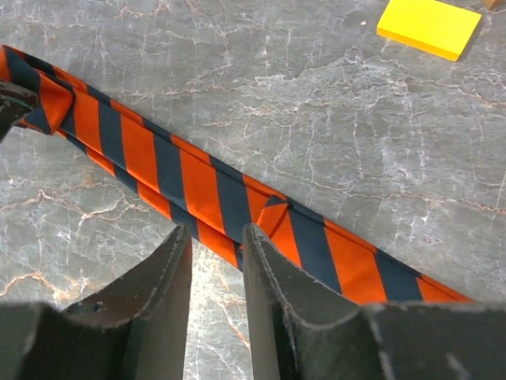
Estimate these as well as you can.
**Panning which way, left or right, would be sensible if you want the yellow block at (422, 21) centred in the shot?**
right

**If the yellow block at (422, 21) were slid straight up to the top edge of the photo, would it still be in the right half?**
yes

